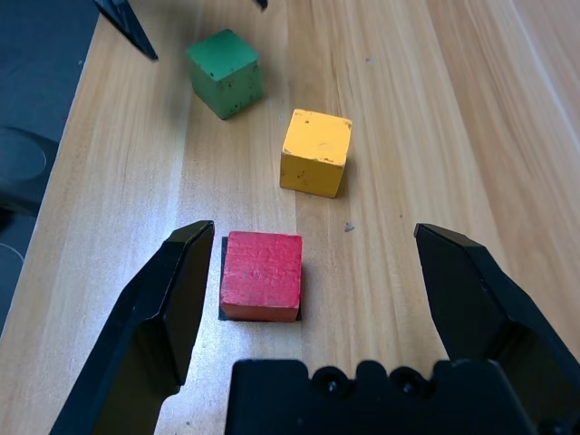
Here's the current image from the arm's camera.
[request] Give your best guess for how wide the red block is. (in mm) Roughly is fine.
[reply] about 40 millimeters
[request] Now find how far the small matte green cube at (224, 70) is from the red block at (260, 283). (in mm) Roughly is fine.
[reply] about 153 millimeters
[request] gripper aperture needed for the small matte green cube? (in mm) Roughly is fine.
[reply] about 55 millimeters
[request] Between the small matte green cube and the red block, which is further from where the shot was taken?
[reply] the small matte green cube
